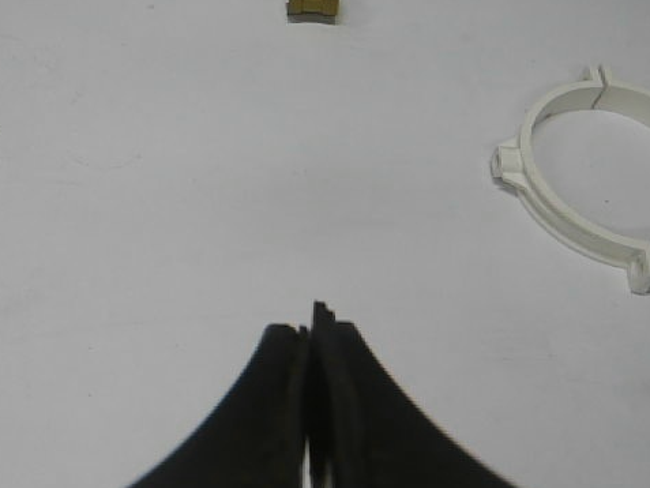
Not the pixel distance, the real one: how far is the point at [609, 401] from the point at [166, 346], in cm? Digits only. 21.4
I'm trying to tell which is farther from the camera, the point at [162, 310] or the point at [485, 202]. point at [485, 202]
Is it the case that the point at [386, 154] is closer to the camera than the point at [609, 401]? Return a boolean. false
